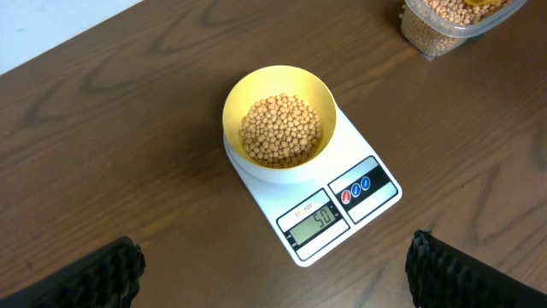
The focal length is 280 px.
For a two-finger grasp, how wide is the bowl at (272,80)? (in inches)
around 4.7 inches
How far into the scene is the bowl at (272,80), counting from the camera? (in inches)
around 12.7 inches
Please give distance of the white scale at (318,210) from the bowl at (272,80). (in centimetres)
around 15.8 centimetres
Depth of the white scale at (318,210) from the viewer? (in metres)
around 0.320 metres
